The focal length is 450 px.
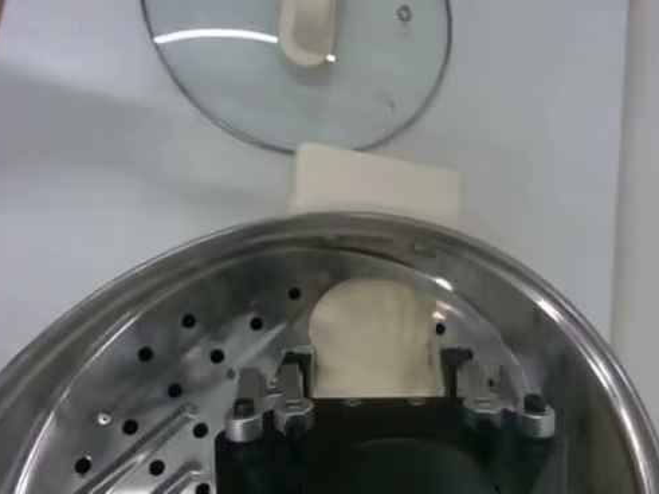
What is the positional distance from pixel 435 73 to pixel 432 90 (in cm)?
1.9

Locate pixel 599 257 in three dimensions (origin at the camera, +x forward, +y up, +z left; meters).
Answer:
(0.410, -0.010, -0.259)

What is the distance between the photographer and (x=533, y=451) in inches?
5.31

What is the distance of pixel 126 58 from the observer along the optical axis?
0.381 m

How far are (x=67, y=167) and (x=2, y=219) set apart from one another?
0.197ft

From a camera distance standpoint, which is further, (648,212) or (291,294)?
(648,212)

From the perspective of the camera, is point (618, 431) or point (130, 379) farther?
point (130, 379)

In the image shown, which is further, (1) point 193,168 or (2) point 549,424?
(1) point 193,168

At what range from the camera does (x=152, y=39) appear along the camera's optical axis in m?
0.387

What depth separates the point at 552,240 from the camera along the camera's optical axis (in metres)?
0.404

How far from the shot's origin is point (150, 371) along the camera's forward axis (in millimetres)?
215

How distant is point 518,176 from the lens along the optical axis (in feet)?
1.343

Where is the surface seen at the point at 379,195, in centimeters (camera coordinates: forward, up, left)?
(24.4, 2.8, -2.8)

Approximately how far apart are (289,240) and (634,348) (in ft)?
1.207

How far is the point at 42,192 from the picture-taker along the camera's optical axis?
35.5cm

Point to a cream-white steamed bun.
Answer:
[376,336]

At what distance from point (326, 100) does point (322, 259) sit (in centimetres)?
21.8

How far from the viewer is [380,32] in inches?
16.43
